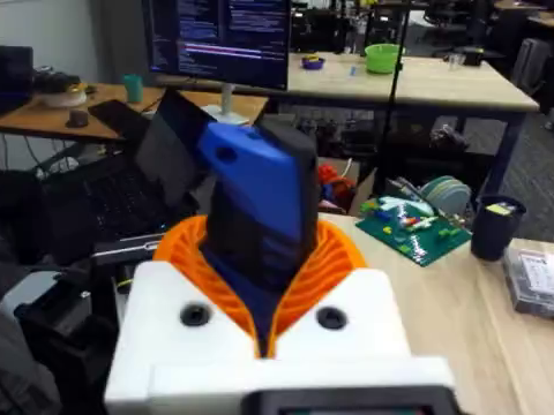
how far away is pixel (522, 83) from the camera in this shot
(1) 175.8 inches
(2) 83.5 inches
1
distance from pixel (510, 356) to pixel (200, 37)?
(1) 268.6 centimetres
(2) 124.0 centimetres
2
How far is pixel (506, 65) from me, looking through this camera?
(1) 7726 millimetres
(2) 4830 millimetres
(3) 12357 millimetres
2
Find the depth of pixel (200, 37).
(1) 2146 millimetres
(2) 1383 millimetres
2
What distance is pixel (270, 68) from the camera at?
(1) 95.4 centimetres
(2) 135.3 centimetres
2
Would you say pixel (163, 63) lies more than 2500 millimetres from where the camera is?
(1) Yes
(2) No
2
